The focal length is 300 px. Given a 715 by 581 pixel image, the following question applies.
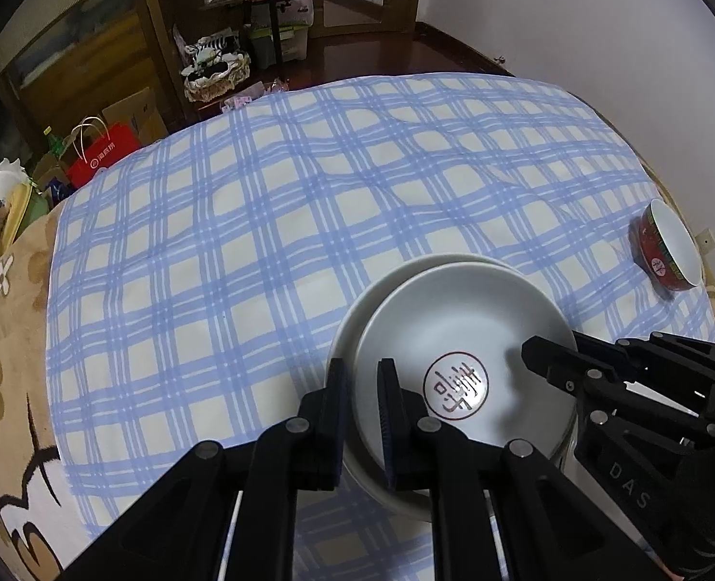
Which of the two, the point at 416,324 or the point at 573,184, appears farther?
the point at 573,184

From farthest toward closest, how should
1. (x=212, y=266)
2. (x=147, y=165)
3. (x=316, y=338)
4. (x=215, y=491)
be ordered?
(x=147, y=165), (x=212, y=266), (x=316, y=338), (x=215, y=491)

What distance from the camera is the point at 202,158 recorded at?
0.25 m

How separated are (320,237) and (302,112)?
16.8 cm

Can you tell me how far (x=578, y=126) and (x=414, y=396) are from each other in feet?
1.53

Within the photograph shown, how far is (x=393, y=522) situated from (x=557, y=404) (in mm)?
123

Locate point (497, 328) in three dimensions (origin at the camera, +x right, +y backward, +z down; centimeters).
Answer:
(7.8, -15.1, 2.1)

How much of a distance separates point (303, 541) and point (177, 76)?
1342 mm

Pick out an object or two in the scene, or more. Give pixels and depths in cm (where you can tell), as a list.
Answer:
- blue checked cloth [270,219]: 22.3 cm
- larger white plate [366,301]: 13.9 cm
- red bowl [665,252]

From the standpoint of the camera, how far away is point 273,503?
51 millimetres

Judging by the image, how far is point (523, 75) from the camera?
1.04 meters

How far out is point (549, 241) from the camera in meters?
0.21

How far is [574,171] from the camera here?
26.1 centimetres

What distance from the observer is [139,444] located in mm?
153

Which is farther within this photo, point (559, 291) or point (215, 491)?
point (559, 291)

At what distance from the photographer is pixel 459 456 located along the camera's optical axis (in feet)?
0.22

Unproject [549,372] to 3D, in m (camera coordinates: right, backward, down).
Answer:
(0.090, -0.115, 0.039)

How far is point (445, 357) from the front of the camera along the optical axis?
0.504 ft
